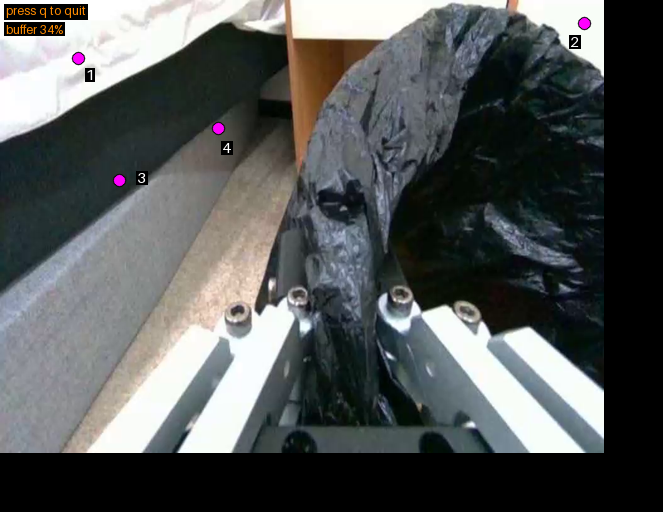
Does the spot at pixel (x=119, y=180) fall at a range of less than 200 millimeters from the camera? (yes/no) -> no
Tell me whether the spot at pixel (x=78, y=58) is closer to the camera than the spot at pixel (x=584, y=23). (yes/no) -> yes
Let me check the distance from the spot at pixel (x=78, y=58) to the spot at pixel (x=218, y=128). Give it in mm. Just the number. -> 420
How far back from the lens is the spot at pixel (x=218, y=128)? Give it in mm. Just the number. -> 748
